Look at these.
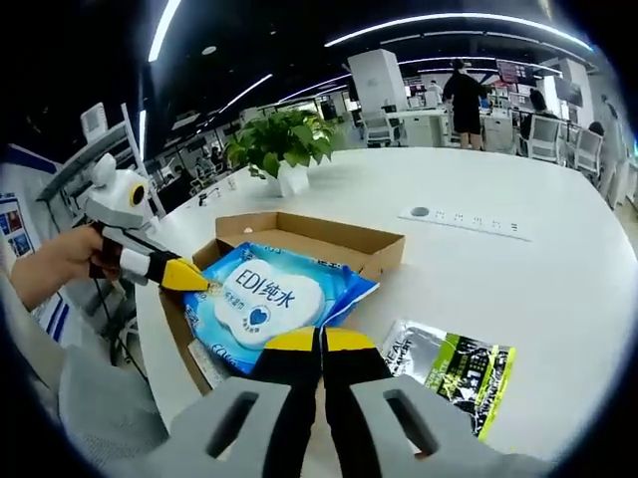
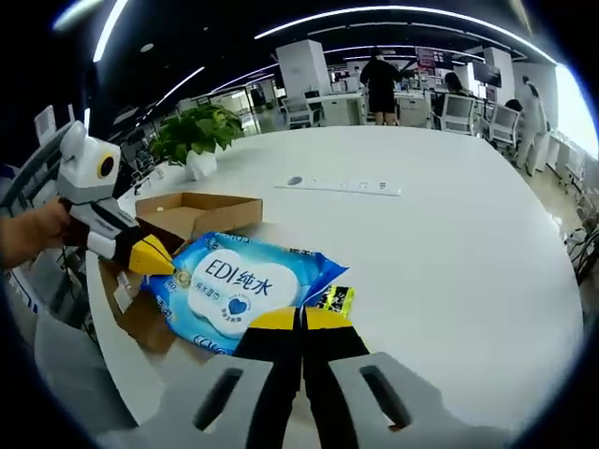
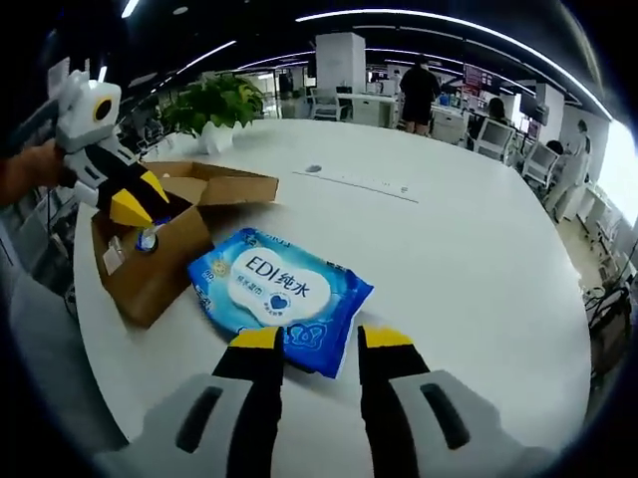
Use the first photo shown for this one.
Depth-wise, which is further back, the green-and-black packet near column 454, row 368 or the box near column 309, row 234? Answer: the box
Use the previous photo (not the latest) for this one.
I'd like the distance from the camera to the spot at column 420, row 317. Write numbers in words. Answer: seventeen centimetres
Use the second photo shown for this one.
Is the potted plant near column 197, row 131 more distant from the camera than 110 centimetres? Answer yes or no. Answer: no
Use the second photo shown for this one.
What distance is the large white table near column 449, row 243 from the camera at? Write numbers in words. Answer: twenty-three centimetres
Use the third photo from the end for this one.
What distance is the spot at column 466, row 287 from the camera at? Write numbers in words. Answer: twenty-three centimetres
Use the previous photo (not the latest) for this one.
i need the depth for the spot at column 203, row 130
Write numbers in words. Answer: fifty-five centimetres
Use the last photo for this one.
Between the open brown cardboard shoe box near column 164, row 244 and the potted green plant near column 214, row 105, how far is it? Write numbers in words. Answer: fifty-seven centimetres
